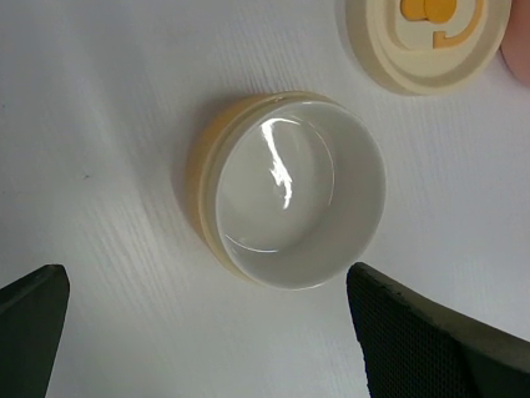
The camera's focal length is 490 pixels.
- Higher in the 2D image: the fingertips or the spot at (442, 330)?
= the fingertips
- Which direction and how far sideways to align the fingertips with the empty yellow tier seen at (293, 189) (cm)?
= right by 5.9
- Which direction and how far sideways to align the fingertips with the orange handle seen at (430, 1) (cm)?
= right by 14.5
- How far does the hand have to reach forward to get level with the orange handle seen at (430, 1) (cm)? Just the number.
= 22.3
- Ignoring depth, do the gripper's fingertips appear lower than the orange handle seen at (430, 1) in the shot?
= yes
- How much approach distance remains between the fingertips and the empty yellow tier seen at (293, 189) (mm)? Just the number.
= 136
